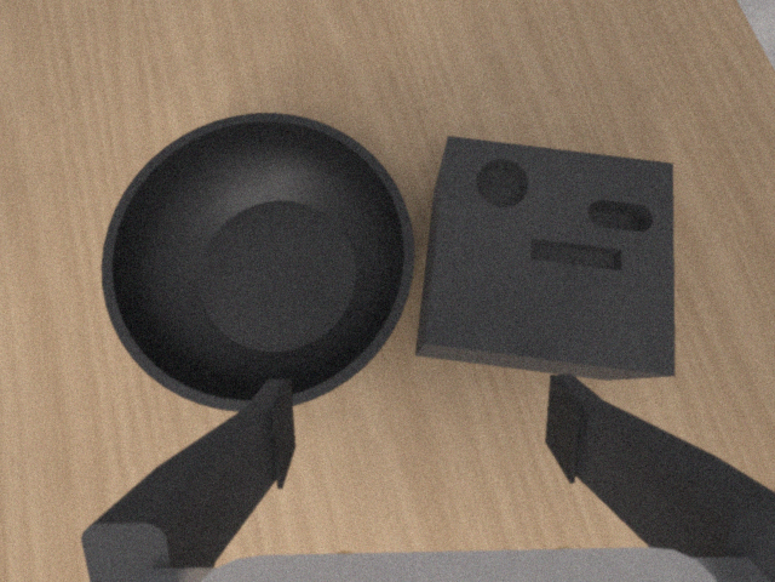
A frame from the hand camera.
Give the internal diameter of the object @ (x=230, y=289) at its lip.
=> 123 millimetres
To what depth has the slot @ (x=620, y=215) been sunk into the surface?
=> 11 millimetres
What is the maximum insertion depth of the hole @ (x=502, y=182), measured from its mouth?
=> 10 millimetres
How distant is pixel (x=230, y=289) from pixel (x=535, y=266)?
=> 144 millimetres
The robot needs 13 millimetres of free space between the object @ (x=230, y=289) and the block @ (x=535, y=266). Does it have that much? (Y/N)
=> N
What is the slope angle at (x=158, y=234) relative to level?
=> 56 deg
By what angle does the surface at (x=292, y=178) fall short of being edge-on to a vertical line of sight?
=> 48 deg
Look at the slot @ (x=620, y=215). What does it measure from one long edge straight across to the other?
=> 12 millimetres
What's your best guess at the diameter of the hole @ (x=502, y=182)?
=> 22 millimetres
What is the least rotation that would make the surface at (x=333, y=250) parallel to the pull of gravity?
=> 90 deg
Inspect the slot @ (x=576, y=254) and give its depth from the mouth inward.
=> 6 millimetres
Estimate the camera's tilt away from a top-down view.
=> 13 deg
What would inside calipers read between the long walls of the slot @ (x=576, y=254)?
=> 9 millimetres
